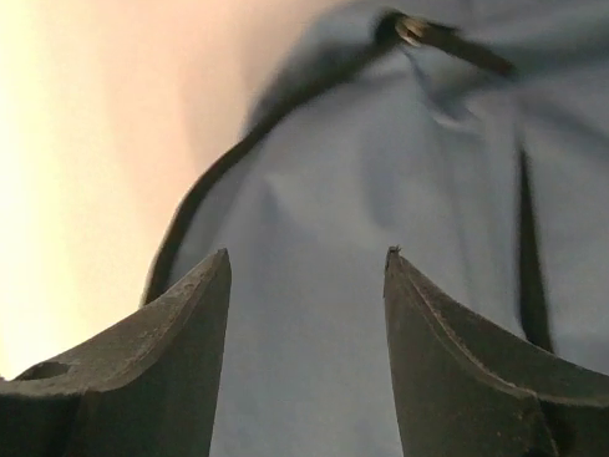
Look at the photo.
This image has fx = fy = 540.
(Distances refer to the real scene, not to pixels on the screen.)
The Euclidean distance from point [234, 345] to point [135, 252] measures 152 millimeters.
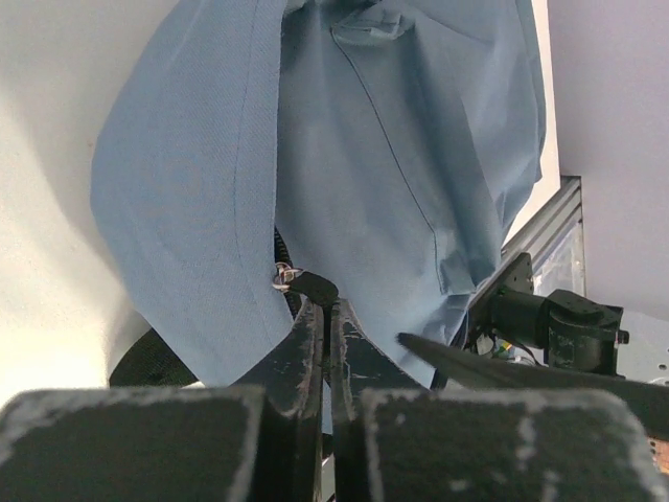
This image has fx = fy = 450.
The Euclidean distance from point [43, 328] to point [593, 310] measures 487 millimeters.
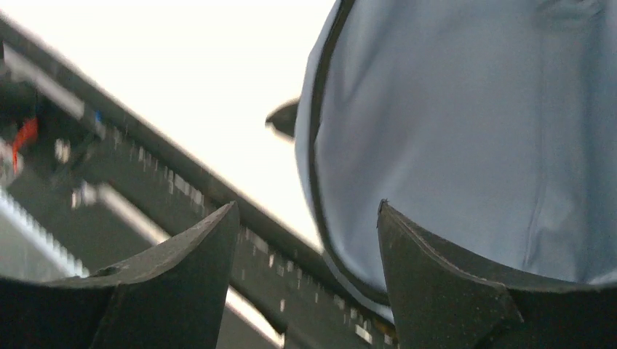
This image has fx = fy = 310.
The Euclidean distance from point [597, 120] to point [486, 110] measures 75 millimeters.
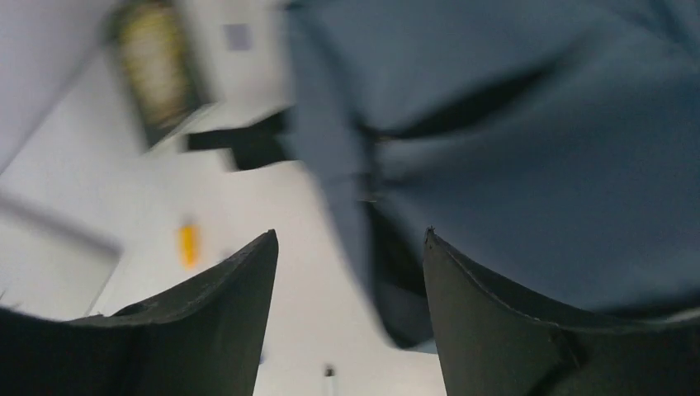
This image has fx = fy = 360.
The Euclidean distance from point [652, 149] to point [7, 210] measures 1102 millimeters.
